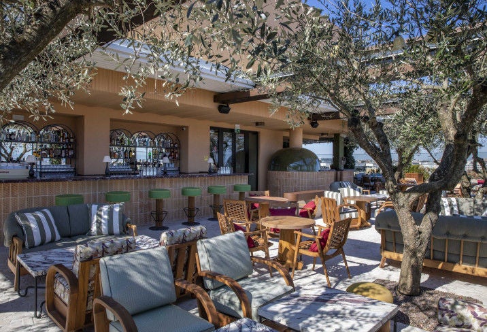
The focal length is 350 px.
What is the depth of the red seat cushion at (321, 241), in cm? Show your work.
Edge pixels: (330, 228), (310, 251)
Actual span: about 43.2 cm
Apparent span = sqrt((330 - 310)^2 + (251 - 228)^2) = 30 px
Depth = focal length * actual span / apparent span = 350 * 43.2 / 30 = 504.0 cm
